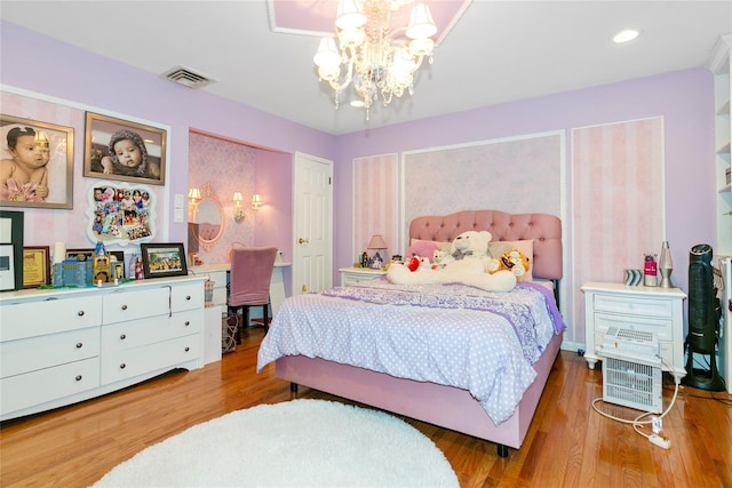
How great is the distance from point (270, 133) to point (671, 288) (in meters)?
4.13

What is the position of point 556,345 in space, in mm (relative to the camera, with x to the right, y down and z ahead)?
(1609, 860, 3164)

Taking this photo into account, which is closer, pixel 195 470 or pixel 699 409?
pixel 195 470

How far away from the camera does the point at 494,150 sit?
4031 mm

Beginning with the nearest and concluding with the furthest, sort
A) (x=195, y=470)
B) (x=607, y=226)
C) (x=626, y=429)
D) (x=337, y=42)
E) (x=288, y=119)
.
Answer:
(x=195, y=470)
(x=626, y=429)
(x=337, y=42)
(x=607, y=226)
(x=288, y=119)

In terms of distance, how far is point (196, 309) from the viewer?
3184 millimetres

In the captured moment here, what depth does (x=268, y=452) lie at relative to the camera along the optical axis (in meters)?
1.87

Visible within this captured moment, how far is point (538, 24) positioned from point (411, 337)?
2236 millimetres

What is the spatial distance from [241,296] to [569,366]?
3.21 m

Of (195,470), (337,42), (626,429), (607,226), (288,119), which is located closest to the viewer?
(195,470)

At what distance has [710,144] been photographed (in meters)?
3.05

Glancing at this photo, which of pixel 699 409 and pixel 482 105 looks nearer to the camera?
pixel 699 409

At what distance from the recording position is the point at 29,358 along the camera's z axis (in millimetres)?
2260

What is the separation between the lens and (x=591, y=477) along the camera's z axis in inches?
67.9

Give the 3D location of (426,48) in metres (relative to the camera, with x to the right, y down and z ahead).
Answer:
(0.32, -1.05, 2.02)

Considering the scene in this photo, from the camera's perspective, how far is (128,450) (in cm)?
194

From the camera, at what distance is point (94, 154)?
9.64 feet

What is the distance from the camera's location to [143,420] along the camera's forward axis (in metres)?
2.28

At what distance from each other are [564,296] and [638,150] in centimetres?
147

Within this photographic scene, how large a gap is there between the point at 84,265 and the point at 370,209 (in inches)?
123

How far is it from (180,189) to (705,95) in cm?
461

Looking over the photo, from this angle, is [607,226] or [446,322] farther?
[607,226]

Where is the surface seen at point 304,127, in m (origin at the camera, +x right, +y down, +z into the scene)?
(-0.78, -1.49, 4.79)
